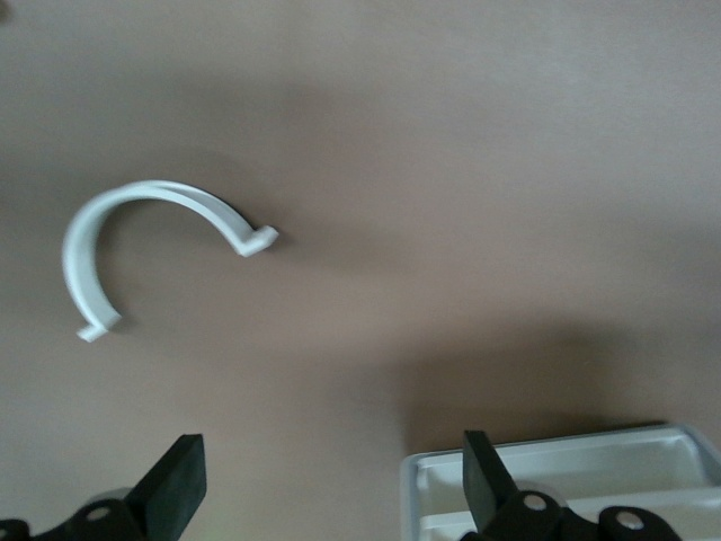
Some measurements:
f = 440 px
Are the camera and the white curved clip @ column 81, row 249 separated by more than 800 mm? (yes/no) No
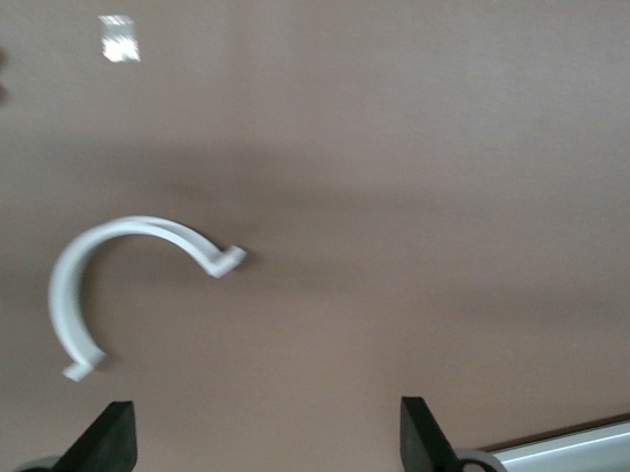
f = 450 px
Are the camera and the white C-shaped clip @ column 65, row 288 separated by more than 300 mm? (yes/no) Yes
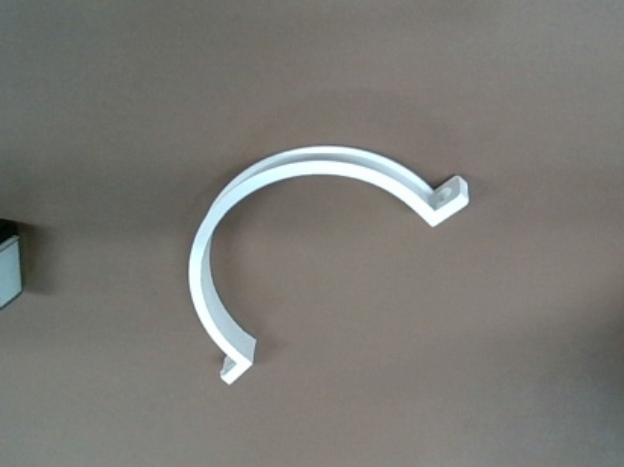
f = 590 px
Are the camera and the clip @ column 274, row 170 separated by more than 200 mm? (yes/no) Yes
